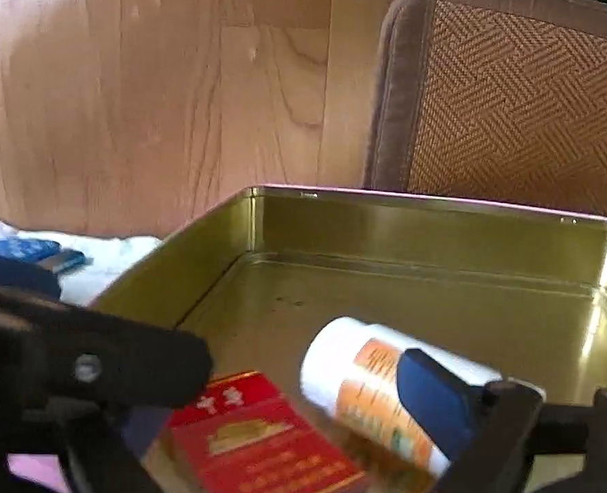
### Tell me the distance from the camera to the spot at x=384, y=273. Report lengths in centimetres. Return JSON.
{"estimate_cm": 40.2}

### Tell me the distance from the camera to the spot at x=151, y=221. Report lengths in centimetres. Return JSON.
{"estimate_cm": 46.8}

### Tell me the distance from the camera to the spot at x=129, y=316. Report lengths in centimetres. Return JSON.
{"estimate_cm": 23.6}

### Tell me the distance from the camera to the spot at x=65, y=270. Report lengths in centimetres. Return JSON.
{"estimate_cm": 40.0}

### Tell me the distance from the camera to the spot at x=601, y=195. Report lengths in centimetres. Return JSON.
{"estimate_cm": 37.0}

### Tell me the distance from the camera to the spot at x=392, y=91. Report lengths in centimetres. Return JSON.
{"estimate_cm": 37.7}

